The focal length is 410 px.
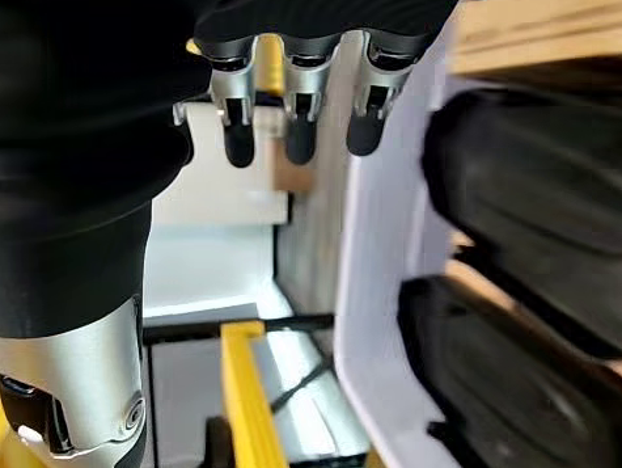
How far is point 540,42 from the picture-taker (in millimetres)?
274

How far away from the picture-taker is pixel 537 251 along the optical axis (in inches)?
11.64

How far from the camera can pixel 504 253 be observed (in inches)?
12.83

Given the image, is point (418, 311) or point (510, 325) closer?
point (510, 325)

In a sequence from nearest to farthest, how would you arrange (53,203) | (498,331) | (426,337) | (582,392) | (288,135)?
(53,203), (288,135), (582,392), (498,331), (426,337)

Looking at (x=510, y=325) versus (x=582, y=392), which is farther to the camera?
(x=510, y=325)

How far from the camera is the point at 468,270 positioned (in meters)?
0.375

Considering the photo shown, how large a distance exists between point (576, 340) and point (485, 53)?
20.7 cm

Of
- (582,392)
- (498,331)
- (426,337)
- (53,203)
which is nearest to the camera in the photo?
(53,203)

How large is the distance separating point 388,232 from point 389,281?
0.061 meters

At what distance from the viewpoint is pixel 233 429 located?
1.978 ft

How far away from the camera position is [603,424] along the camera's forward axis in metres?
0.245

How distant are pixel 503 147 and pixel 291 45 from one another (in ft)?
0.797

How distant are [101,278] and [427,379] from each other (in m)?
0.418

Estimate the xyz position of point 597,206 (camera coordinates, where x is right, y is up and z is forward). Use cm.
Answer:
(16.3, 1.6, 24.9)

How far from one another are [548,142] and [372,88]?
19.2 cm

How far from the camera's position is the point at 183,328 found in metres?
0.798

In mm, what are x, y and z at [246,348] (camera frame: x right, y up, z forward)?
(-120, -212, 759)

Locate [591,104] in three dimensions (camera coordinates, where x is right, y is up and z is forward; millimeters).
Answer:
(162, 76, 254)

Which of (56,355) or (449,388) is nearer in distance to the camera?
(56,355)

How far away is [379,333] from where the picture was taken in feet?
1.674

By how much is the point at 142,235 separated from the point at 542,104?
296 millimetres

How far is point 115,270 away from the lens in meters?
0.063
